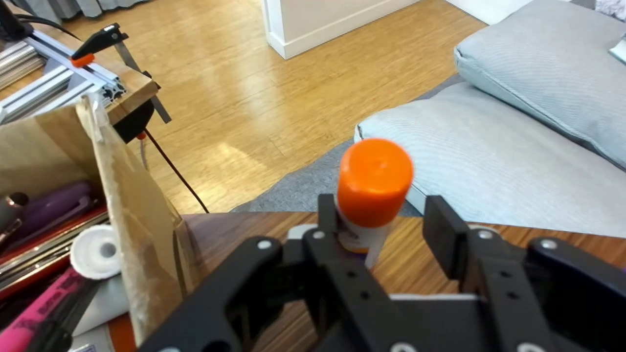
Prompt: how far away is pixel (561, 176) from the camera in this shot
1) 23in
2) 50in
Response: 1

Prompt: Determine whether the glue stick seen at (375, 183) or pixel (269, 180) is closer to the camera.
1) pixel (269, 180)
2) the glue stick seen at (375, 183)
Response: 2

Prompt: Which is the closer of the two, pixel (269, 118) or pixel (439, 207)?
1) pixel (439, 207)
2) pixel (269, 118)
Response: 1

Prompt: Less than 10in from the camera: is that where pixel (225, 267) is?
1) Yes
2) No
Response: 1

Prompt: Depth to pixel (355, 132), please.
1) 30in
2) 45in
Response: 1

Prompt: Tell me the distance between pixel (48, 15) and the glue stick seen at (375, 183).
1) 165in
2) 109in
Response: 2

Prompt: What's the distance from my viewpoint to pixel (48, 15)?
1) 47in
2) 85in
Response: 2

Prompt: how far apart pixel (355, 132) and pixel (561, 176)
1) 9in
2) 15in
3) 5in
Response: 2

